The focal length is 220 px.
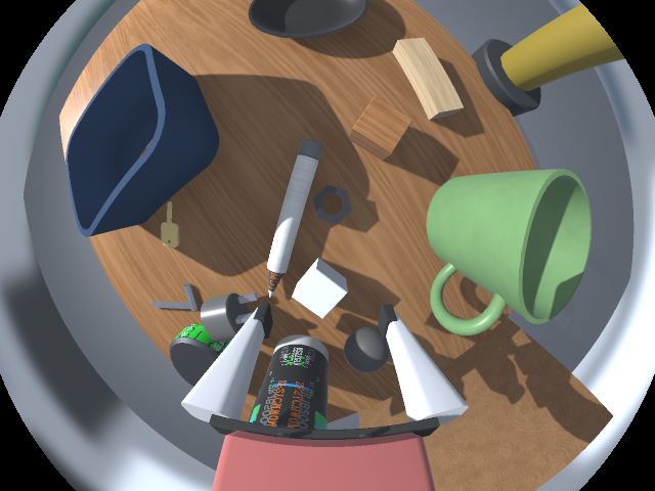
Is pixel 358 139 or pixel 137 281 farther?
pixel 137 281

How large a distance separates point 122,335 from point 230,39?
260.5 centimetres

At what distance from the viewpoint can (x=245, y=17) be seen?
12.7 centimetres

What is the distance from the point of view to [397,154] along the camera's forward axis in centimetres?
16.1

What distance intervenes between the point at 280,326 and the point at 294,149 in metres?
0.159

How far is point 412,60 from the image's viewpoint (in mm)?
123

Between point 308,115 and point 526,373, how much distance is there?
641 millimetres

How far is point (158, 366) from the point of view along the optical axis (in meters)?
1.440

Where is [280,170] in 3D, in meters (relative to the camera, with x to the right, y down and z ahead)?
(-0.037, -0.060, 0.166)

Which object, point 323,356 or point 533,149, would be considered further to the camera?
point 533,149

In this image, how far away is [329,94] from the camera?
151mm

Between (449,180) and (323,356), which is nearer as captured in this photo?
(449,180)

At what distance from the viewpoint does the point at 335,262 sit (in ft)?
0.595

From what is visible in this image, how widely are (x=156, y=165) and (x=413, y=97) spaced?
20.6 cm

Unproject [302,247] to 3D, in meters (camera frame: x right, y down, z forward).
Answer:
(-0.021, 0.001, 0.179)

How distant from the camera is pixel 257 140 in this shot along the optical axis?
160 mm

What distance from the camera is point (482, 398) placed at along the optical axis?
13.21 inches
